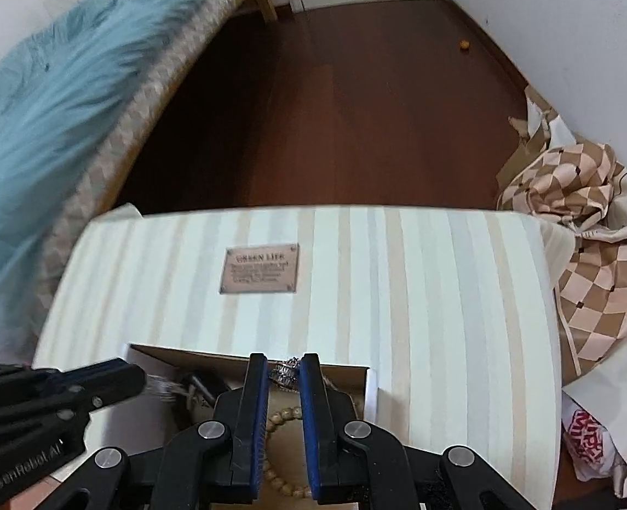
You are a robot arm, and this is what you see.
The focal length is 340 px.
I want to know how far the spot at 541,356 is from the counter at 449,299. 95 mm.
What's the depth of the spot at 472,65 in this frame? 1147 mm.
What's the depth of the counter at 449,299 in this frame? 259 mm.
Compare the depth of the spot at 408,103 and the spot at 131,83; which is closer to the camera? The spot at 131,83.
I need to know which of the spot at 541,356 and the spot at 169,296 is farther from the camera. The spot at 169,296.
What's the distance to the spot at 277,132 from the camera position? 1115 mm.
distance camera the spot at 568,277 472 mm.
